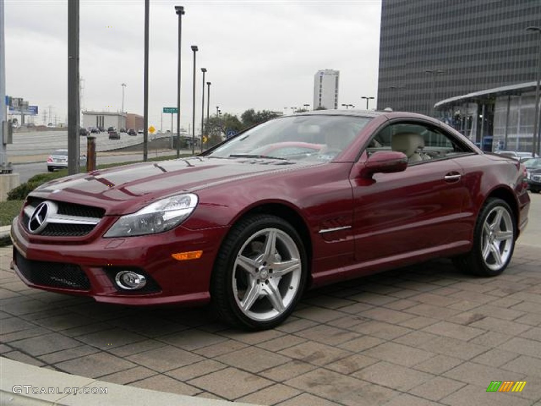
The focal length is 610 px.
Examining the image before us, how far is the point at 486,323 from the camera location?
412cm

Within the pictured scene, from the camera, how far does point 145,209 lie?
3.49 metres

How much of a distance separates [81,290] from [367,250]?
78.3 inches

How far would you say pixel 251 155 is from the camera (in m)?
4.81

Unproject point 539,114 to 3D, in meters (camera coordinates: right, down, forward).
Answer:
(27.36, -8.96, 62.12)

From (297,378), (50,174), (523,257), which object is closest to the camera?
(297,378)

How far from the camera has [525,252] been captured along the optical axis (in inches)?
275

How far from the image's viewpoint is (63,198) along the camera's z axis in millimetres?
3795

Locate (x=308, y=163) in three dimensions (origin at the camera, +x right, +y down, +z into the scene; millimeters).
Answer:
(270, -285, 4359)

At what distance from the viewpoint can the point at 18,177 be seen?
13.6 m

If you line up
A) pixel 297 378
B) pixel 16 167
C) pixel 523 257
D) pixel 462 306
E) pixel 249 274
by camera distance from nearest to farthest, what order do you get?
pixel 297 378 → pixel 249 274 → pixel 462 306 → pixel 523 257 → pixel 16 167

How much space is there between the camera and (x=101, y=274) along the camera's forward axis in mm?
3453

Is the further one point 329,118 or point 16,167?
point 16,167

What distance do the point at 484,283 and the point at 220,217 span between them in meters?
2.90

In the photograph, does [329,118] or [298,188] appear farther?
[329,118]

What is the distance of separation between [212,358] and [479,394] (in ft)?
4.61

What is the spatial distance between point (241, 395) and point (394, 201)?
2167mm

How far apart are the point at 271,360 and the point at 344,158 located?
5.50 feet

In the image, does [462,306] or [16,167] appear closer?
[462,306]

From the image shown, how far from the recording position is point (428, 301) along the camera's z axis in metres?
4.70

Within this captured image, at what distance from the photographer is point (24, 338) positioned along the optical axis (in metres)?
3.64

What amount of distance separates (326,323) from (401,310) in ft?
2.20

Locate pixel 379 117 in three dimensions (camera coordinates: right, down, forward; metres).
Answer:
(0.87, -0.68, 4.85)
